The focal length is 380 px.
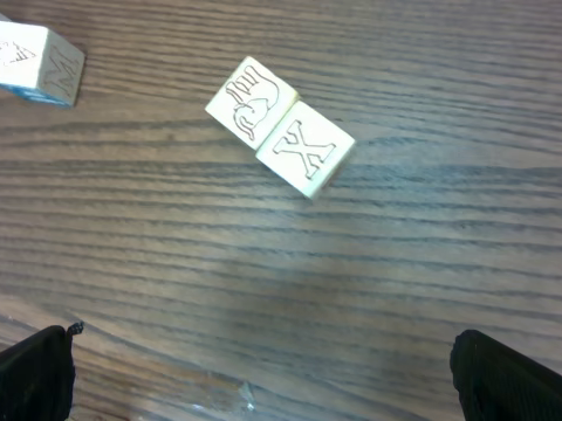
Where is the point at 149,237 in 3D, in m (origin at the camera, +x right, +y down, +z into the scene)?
(-0.068, 0.014, 0.196)

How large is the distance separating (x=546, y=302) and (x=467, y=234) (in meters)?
0.043

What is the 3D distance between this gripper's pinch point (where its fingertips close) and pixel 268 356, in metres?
0.095

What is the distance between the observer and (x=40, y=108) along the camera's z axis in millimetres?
209

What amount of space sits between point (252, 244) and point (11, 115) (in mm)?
160

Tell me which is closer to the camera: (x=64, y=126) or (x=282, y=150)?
(x=282, y=150)

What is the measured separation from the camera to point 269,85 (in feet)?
0.521

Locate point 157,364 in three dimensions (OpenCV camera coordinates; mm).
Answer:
(-63, 78, 191)

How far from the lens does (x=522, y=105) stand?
0.173 meters

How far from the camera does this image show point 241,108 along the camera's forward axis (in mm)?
160

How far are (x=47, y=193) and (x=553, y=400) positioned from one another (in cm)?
22.8

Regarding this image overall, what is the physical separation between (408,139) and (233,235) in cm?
9.6

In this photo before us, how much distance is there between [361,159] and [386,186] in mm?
18

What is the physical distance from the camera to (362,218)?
0.592 feet

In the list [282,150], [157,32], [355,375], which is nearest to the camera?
[282,150]

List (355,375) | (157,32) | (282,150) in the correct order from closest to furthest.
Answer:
(282,150)
(355,375)
(157,32)

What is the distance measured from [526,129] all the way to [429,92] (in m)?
0.046

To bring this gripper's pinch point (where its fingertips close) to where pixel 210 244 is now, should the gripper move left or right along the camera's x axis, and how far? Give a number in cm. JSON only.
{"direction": "left", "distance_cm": 3.3}

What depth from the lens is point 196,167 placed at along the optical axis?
7.64 inches

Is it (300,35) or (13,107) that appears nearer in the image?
(300,35)

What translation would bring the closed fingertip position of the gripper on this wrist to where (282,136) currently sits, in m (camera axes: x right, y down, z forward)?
(0.003, -0.065, 0.062)

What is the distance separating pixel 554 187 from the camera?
169 mm

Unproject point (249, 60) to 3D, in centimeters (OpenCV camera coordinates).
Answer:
(-1.3, -6.4, 16.1)

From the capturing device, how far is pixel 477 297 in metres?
0.171

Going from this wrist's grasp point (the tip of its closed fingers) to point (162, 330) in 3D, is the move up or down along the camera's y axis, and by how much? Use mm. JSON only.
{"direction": "down", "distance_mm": 27}

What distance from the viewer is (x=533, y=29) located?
174 millimetres
